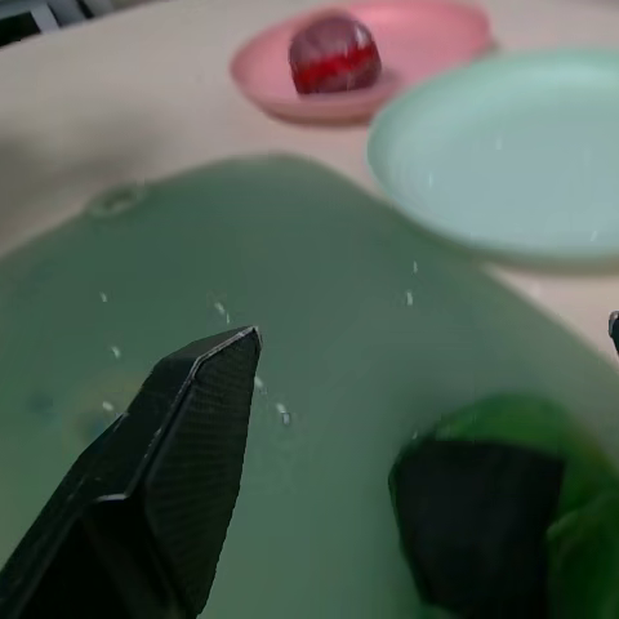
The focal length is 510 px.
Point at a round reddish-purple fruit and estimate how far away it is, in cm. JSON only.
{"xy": [333, 54], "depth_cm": 31.9}
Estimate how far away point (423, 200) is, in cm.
25.6
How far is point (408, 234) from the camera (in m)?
0.239
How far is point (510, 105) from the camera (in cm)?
31.5
